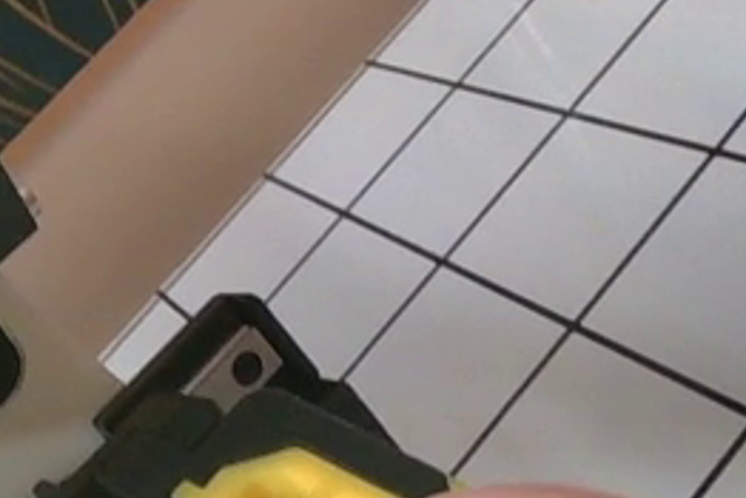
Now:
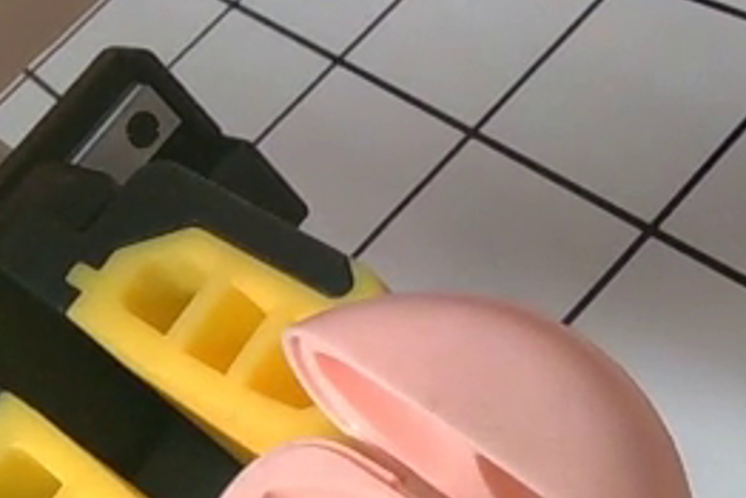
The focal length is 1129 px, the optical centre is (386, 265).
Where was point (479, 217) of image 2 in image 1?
[584, 414]
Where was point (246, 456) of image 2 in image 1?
out of view
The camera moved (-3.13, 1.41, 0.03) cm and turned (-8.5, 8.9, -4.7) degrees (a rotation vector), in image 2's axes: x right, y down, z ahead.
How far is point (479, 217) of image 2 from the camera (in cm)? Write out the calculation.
Same point in image 1: (584, 414)
Lens distortion: small
Corrected for the turn = (584, 414) rotated by (8.5, -8.9, 4.7) degrees = (400, 253)
Shift in x = 400 - 479 = -79 px
Pixels from centre = 400 - 386 = 14 px
Depth = (focal length * move right - pixels from centre * move ahead) / shift = (1129 * (-3.13) - 14 * 0.03) / (-79) = (-3533.77 - 0.42) / (-79) = -3534.19 / (-79) = 44.7 cm
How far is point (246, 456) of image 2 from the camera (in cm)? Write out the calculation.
Same point in image 1: out of view, so can't triangulate
Estimated depth ~ 14.2 cm
